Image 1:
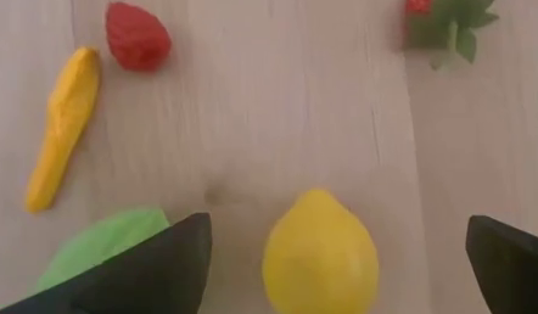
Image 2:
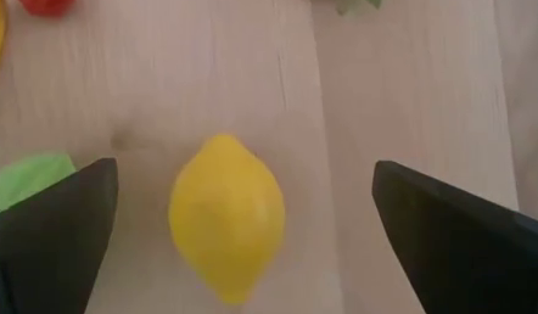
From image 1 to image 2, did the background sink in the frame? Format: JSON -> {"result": "no"}
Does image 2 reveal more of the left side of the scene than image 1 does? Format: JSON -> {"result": "no"}
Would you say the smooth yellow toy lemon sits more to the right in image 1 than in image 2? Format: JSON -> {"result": "yes"}
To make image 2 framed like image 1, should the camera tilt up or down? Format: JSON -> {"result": "up"}
